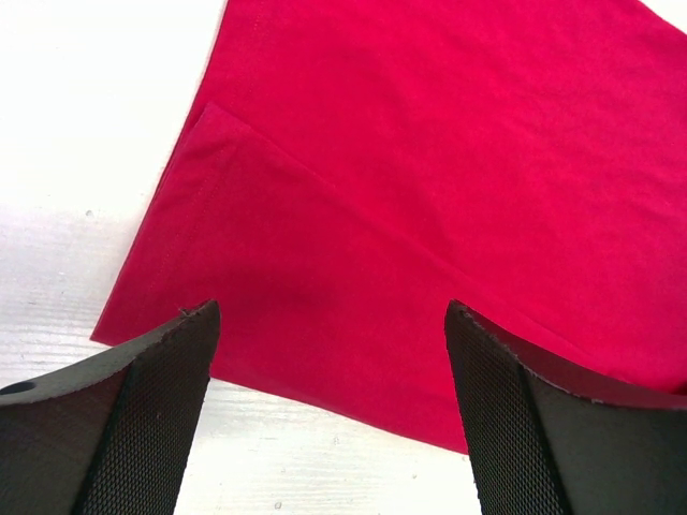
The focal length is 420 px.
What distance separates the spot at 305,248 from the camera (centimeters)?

22.5 centimeters from the camera.

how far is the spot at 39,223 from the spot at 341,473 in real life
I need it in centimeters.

About 20.3 centimeters apart.

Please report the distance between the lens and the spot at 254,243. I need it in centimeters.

21.5 centimeters from the camera.

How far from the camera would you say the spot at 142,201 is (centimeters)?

Its depth is about 19.9 centimeters.

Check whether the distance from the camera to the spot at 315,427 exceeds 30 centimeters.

no

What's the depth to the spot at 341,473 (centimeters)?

It's about 24.3 centimeters away.

